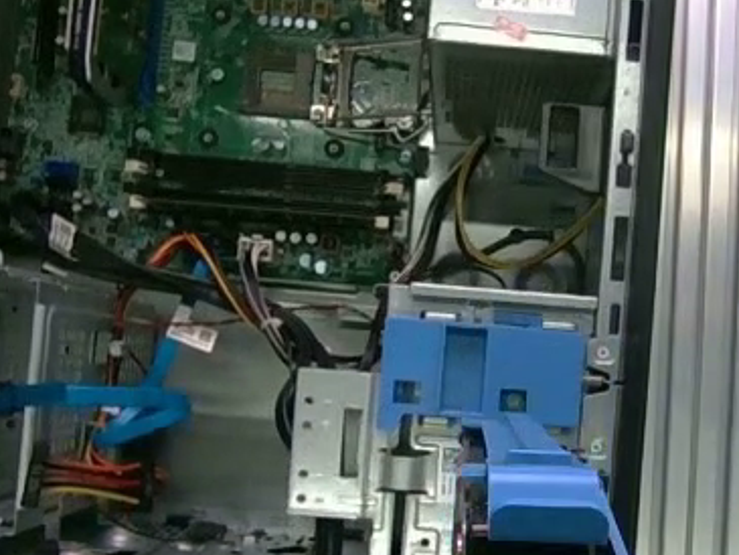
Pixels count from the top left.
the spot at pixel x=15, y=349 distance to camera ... 51 cm
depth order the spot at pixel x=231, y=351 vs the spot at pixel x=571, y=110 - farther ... the spot at pixel x=231, y=351
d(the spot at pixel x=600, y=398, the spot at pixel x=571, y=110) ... 12 cm
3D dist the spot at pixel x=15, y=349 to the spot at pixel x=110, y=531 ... 14 cm
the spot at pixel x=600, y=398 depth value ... 32 cm
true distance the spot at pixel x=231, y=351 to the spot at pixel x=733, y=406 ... 31 cm
